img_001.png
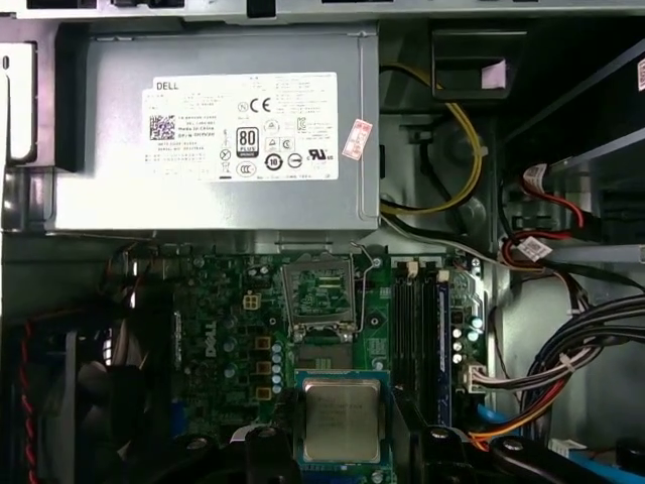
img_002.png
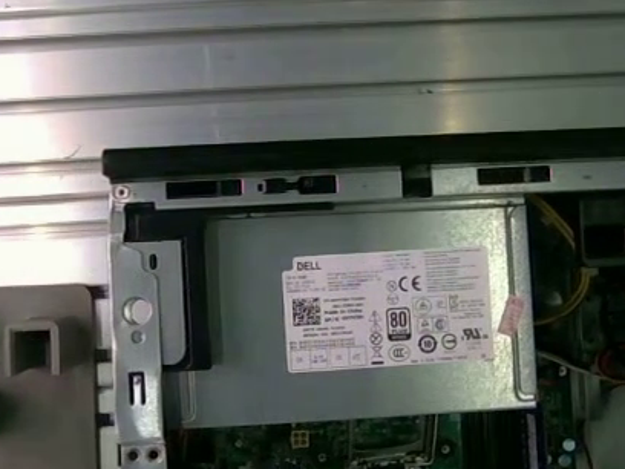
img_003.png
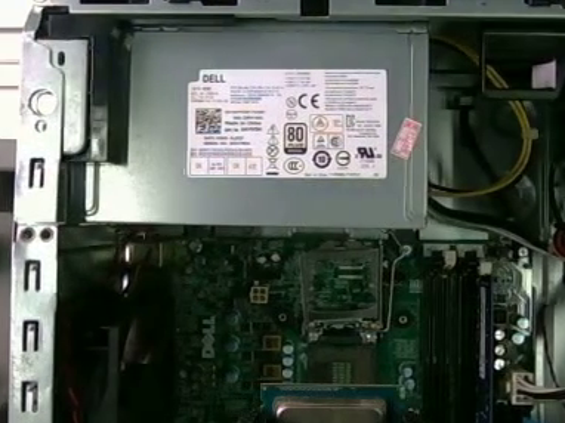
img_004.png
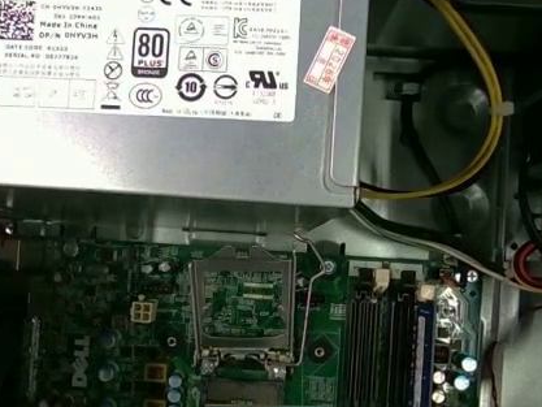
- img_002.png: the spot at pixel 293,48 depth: 0.394 meters
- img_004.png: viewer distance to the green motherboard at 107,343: 0.253 meters
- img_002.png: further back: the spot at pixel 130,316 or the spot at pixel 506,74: the spot at pixel 506,74
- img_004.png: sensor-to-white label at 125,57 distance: 0.125 meters
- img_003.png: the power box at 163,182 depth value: 0.230 meters
